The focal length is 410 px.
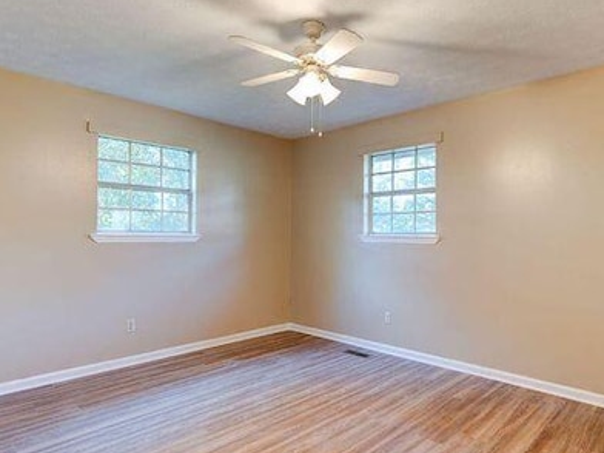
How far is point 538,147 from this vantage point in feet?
10.8

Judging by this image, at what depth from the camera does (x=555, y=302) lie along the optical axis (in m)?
3.13

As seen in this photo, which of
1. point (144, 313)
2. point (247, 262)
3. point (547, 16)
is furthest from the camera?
point (247, 262)

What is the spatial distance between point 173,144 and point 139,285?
1534mm

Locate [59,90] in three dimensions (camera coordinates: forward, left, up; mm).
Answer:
(3960, 2080, 1188)

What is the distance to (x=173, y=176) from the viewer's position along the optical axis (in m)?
4.78

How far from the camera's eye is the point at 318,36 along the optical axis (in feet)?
8.67

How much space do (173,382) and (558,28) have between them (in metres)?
4.01

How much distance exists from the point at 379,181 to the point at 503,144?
1523 millimetres

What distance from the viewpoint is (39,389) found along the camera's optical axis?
3.70 meters

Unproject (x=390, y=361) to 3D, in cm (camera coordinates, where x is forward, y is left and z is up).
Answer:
(414, -95, -142)

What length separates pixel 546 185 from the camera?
322 cm

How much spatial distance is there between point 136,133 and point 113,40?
4.69ft

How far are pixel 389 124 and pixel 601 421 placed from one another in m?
3.37

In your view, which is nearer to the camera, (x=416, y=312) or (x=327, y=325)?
(x=416, y=312)

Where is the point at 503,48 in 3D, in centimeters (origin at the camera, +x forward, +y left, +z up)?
(275, -143, 126)

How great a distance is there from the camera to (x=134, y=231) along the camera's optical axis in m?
4.46

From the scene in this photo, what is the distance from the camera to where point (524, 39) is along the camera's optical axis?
2.61 m

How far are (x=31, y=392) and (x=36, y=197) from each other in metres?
1.61

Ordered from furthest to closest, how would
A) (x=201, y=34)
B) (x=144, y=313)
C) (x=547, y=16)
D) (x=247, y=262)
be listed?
(x=247, y=262) > (x=144, y=313) > (x=201, y=34) > (x=547, y=16)

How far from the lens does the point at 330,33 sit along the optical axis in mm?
2700

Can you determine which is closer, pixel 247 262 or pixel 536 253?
pixel 536 253

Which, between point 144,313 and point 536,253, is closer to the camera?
point 536,253
